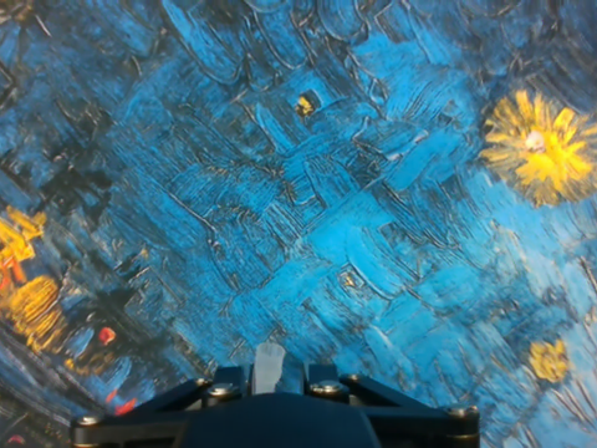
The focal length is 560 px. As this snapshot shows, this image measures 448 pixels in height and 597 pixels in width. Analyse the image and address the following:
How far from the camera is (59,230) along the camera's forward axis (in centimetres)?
27.1

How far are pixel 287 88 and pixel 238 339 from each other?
127 millimetres

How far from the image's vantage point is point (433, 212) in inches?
10.94

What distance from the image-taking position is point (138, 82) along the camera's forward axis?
0.258 meters

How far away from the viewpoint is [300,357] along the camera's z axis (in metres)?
0.291

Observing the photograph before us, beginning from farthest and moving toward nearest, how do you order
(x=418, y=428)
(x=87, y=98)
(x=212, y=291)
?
(x=212, y=291) > (x=87, y=98) > (x=418, y=428)

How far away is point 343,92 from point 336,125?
1.5 cm

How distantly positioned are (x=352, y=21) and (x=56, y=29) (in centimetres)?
13.4

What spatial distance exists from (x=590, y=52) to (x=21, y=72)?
0.261m

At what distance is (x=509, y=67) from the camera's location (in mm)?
263

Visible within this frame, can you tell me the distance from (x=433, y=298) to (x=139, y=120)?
0.553 feet

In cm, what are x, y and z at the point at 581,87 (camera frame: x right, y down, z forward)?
(13.2, -6.4, 26.7)

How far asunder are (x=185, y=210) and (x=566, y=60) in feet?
0.630

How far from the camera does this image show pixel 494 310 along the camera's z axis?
0.290 m

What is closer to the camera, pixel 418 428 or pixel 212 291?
pixel 418 428

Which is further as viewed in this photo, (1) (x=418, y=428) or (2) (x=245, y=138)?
(2) (x=245, y=138)

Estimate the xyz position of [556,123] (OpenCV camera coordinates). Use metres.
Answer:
(0.122, -0.047, 0.270)

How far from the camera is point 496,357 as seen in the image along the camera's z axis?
0.296m

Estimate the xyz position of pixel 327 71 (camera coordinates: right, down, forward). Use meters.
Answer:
(0.014, -0.071, 0.261)

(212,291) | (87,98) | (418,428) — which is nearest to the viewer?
(418,428)

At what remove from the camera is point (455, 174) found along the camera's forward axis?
274mm

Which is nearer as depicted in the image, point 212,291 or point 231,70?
point 231,70

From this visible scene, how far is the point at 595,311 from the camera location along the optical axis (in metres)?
0.293
